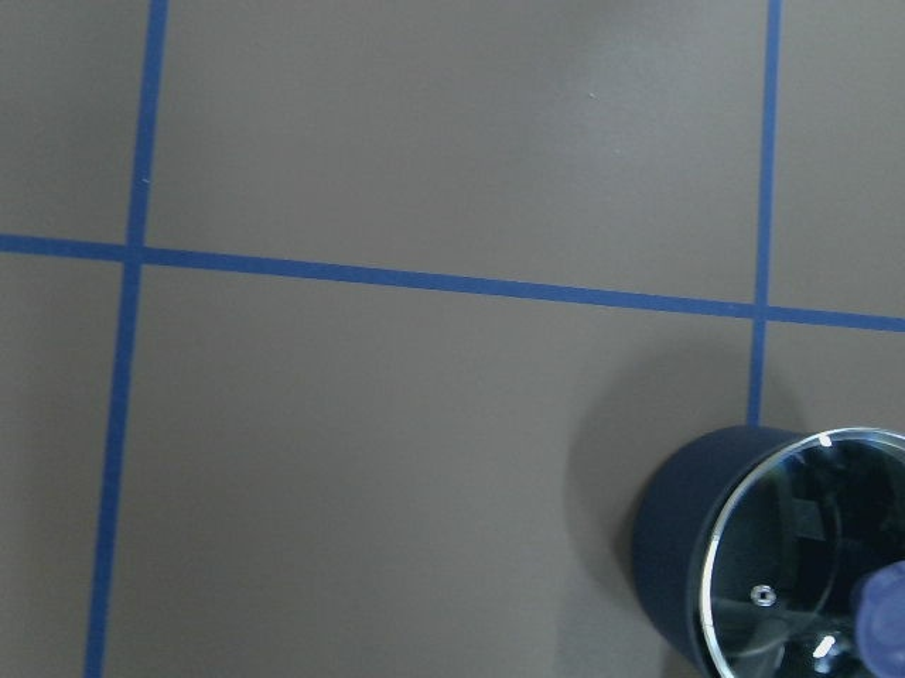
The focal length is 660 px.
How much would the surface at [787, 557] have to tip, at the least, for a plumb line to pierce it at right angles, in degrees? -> 19 deg
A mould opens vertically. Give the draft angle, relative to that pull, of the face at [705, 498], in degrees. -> 8 deg
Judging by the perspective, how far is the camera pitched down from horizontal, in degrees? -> 79 deg
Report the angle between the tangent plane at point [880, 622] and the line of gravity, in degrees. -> 82 deg
